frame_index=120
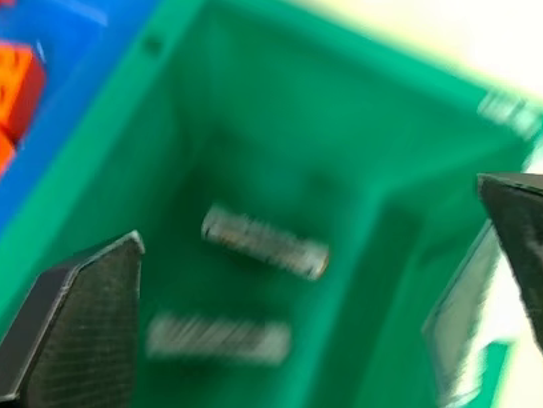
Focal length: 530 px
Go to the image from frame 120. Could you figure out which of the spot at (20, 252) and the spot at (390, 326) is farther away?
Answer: spot at (390, 326)
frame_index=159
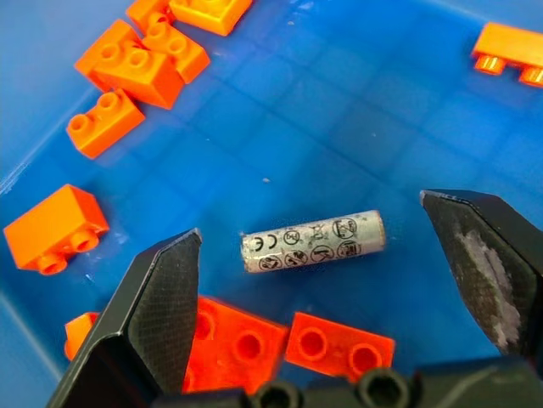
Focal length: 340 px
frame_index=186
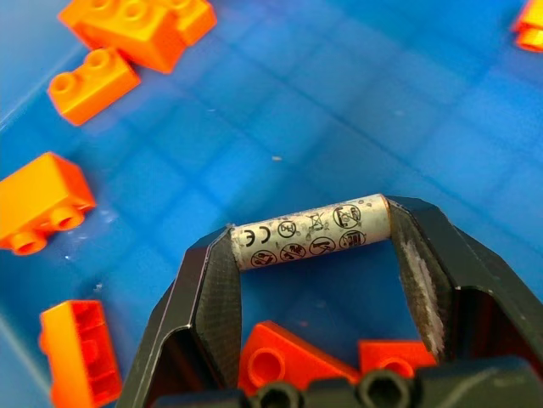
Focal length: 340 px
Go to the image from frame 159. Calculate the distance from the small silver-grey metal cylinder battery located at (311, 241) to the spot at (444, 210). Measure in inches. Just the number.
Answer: 1.6
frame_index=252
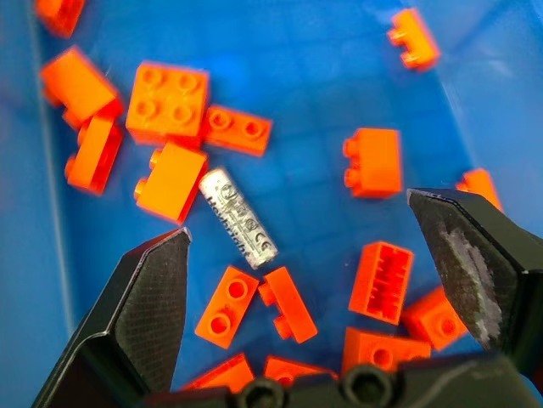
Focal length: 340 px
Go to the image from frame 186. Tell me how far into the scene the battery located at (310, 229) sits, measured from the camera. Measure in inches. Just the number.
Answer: 3.8
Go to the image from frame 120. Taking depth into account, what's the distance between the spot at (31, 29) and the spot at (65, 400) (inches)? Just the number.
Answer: 7.7
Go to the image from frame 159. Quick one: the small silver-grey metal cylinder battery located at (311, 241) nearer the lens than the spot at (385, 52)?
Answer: Yes
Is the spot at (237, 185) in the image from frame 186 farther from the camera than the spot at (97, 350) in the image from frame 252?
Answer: Yes
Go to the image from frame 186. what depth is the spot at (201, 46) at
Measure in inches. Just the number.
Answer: 5.8
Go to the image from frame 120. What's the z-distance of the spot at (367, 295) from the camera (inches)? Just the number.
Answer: 8.4
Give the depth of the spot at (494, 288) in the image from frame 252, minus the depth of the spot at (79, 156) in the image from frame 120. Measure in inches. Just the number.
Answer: -2.5
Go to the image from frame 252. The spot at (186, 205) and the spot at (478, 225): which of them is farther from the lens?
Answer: spot at (186, 205)
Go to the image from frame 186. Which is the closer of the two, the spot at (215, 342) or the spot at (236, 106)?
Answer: spot at (215, 342)
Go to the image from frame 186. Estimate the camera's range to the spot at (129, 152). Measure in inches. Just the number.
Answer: 5.3
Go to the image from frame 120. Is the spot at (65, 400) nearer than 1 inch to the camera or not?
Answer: No
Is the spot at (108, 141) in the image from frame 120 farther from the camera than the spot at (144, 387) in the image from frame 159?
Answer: Yes
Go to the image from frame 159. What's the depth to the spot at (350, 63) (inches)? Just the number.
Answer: 5.9
